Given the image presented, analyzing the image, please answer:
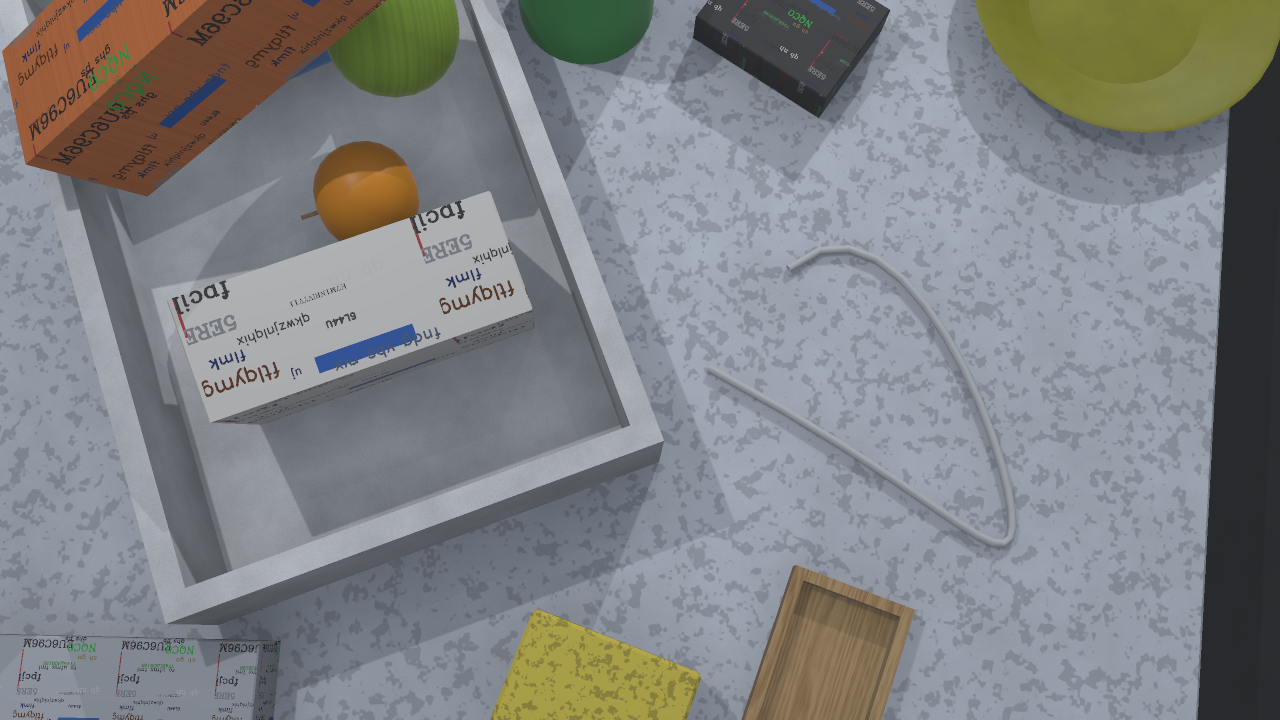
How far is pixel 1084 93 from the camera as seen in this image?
0.701 m

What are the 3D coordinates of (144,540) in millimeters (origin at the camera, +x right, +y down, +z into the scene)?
(-245, 89, 564)

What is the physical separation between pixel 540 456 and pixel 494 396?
0.145ft

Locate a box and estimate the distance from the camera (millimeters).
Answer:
[793, 42], 687 millimeters

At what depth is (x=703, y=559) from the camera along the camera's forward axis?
64.1 centimetres

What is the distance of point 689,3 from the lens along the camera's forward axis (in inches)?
28.44

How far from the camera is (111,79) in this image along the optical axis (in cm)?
54.2

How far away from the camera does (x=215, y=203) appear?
68.2 centimetres

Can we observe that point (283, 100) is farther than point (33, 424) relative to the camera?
Yes

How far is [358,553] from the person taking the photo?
56.6 cm

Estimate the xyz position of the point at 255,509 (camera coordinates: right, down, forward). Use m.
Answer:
(-0.216, 0.084, 0.640)

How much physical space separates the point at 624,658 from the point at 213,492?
0.824ft

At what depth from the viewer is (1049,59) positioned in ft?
2.331

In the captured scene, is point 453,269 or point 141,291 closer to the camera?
point 453,269

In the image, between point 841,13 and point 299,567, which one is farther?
point 841,13

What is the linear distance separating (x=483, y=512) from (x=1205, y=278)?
1.479ft

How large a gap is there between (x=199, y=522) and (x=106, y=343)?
0.107 m

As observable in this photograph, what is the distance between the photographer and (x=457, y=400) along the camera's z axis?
657 millimetres
